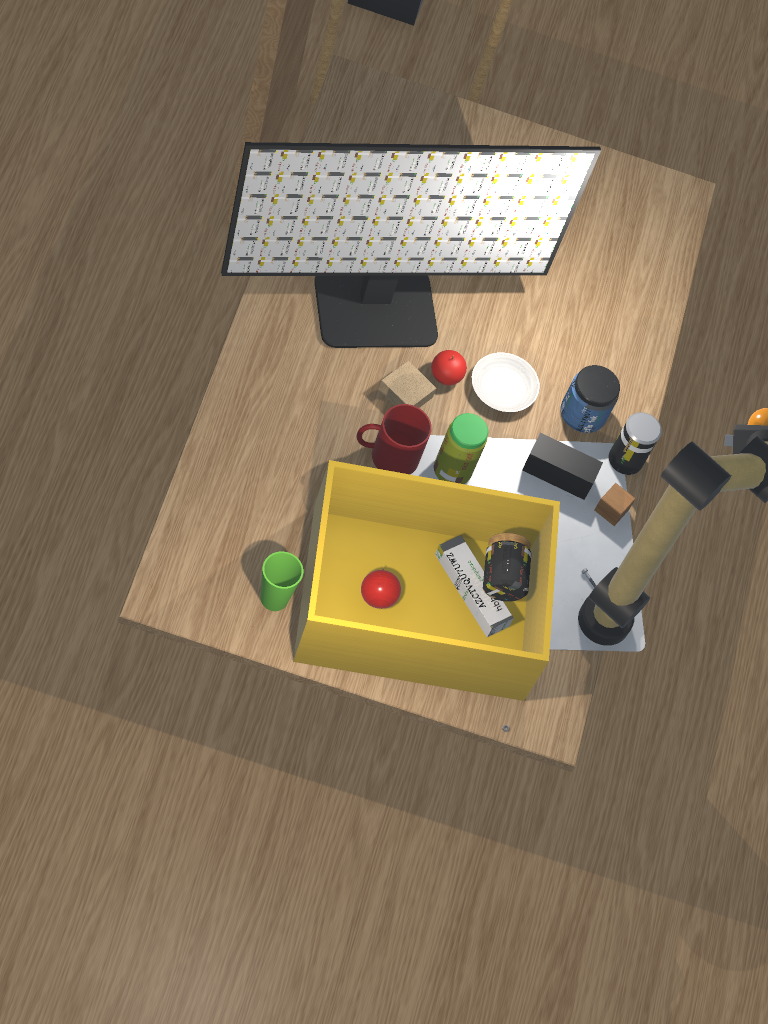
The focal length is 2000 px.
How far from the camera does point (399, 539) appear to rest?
350.6cm

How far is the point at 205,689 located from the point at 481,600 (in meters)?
0.862

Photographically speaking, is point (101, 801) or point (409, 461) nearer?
point (409, 461)

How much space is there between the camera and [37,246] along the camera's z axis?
450.6 cm

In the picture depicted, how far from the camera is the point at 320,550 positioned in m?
3.279

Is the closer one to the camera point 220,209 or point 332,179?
point 332,179

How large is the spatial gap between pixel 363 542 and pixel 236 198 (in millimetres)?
631

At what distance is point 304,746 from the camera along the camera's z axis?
4060 mm

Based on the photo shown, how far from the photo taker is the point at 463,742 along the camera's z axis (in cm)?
412.6

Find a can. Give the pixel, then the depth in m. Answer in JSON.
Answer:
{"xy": [635, 443], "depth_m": 3.556}

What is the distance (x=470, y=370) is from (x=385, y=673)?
2.131ft

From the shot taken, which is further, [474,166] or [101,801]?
[101,801]

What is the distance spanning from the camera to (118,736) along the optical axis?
399.9 centimetres

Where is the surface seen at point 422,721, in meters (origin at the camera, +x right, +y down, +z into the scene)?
(0.065, 0.354, 3.380)

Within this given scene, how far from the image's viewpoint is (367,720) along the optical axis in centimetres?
411.1

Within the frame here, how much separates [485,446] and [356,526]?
30.2 cm

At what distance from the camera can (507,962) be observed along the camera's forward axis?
3.924 meters

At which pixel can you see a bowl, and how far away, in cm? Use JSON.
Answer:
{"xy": [505, 382], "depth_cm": 369.8}

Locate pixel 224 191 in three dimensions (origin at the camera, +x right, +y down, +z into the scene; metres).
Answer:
(-0.372, -0.748, 4.668)
